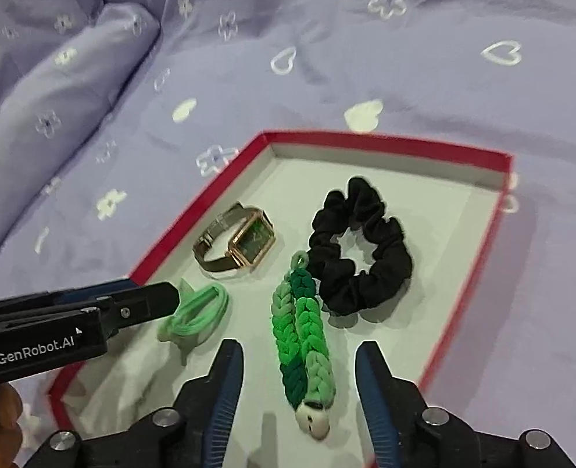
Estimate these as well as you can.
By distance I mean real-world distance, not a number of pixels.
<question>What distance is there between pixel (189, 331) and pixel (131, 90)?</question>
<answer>about 53.7 centimeters</answer>
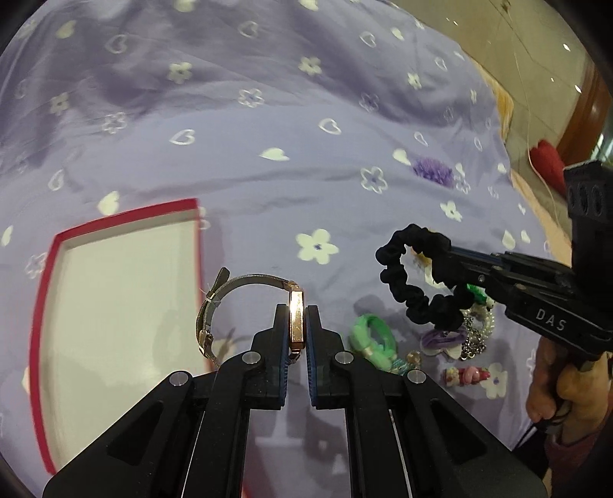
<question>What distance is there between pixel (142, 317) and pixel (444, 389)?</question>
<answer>about 28.9 centimeters</answer>
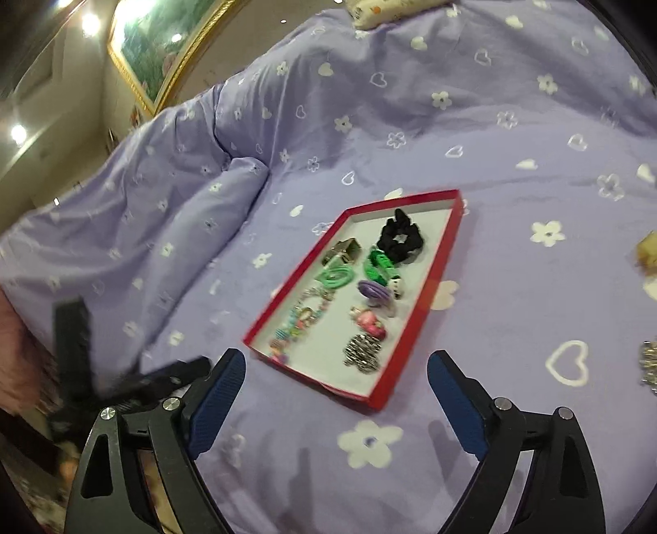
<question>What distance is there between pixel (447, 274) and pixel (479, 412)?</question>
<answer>about 19.9 centimeters</answer>
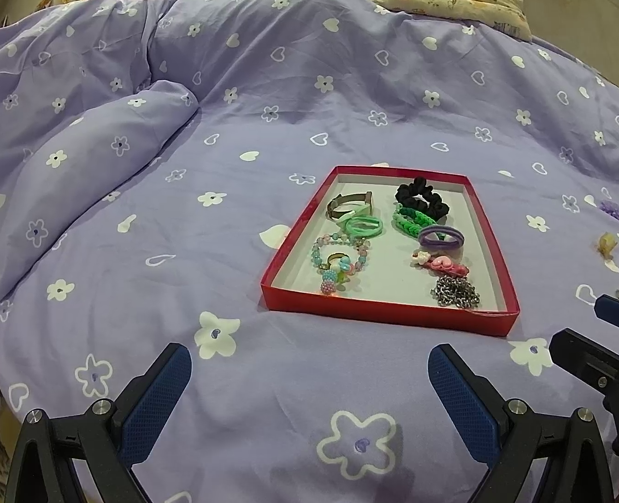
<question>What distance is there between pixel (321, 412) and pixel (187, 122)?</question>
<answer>about 74.7 centimeters</answer>
